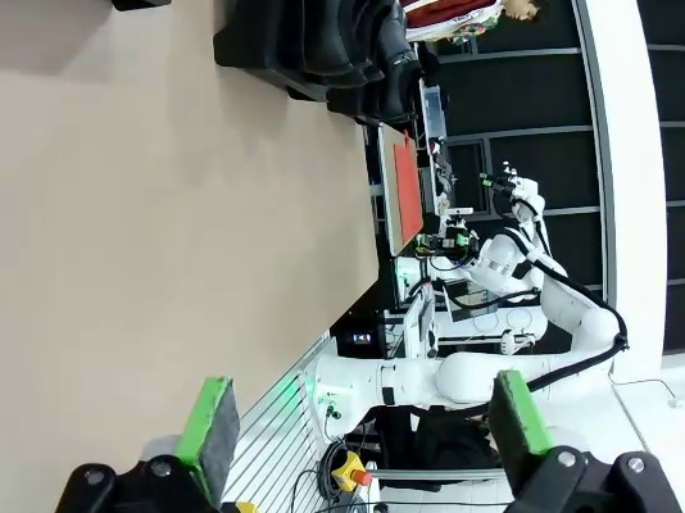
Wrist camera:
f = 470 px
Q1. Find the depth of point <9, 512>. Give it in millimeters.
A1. Approx. 201 mm.

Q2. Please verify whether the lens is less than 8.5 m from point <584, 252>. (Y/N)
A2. Y.

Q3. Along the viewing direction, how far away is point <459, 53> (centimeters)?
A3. Approx. 438.8 cm.

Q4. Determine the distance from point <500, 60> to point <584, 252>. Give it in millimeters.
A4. Approx. 2123 mm.

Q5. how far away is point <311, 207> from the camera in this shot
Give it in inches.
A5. Approx. 30.3 in.

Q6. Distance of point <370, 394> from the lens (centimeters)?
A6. Approx. 101.3 cm.

